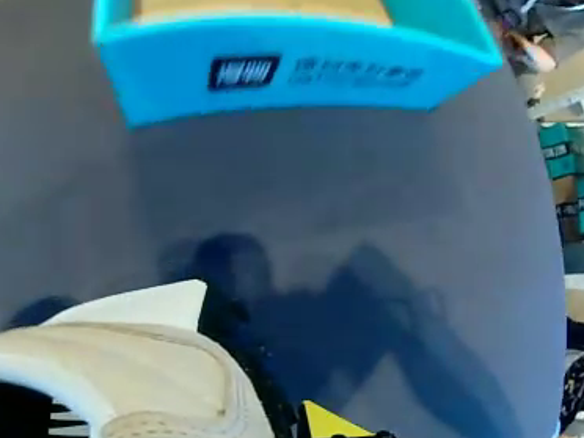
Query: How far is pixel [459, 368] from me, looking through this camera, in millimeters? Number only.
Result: 359
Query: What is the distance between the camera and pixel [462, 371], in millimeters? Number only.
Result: 360
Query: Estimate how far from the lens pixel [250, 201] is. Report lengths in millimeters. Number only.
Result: 314
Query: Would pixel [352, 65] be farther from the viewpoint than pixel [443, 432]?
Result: no
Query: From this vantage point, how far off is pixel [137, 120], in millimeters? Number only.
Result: 287
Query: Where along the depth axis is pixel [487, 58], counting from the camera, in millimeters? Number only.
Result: 272
